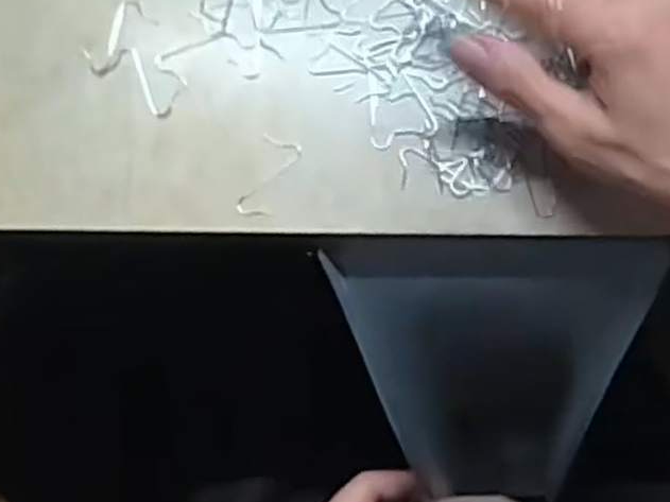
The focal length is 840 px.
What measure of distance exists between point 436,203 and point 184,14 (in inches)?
5.46

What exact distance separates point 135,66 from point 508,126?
162 mm

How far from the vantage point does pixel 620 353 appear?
36.8 centimetres

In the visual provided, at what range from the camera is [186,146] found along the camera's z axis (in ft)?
1.171

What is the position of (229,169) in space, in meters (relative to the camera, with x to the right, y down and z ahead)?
(-0.043, -0.034, 0.353)

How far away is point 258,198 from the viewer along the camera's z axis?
13.79 inches

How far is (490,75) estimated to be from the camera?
31.1cm

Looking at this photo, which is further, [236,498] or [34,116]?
[236,498]

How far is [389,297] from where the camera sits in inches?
14.80

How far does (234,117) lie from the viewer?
35.8cm

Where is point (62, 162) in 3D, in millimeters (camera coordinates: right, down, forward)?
(-113, -37, 362)

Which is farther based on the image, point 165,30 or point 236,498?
point 236,498

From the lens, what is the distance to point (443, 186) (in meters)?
0.345

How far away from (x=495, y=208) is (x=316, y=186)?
75 mm

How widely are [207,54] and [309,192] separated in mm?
76

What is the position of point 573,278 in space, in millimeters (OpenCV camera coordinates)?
(104, 12, 356)

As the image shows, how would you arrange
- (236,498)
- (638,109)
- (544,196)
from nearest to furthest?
(638,109) < (544,196) < (236,498)

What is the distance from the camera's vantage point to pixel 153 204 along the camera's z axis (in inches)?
13.80

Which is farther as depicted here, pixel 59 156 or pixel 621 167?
pixel 59 156

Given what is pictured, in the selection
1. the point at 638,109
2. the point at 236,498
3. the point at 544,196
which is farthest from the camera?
the point at 236,498

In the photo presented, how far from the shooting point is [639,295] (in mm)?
351

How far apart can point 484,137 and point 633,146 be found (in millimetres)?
73

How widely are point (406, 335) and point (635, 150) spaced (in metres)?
0.145
